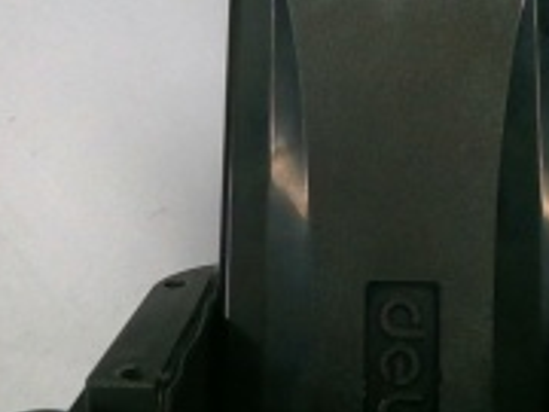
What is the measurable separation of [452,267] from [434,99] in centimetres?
2.1

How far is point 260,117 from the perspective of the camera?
82mm

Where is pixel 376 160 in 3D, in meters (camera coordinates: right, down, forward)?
(0.012, -0.005, 0.079)

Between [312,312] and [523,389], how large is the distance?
25mm

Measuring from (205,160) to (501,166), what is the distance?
0.106 m

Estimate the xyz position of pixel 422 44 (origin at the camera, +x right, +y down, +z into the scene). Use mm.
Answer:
(18, -20, 82)

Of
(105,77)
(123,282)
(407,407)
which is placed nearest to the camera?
(407,407)

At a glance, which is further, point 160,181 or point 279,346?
point 160,181

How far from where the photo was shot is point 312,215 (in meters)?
0.079

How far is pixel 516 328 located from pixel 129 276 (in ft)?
0.364

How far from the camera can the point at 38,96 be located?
18.5cm

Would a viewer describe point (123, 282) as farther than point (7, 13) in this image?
No

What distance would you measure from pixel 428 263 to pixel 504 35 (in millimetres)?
30

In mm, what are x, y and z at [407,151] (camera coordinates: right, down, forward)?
(16, -6, 79)

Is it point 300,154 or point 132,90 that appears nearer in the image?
point 300,154

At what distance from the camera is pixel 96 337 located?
0.160 meters

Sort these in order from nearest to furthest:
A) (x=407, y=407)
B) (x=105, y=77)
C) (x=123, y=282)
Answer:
(x=407, y=407) < (x=123, y=282) < (x=105, y=77)

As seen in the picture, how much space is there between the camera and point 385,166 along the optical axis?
79 mm

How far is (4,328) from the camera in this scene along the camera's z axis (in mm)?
163

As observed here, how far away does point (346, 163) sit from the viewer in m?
0.079

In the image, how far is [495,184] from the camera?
0.254 ft

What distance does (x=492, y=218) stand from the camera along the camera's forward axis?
7.7 centimetres
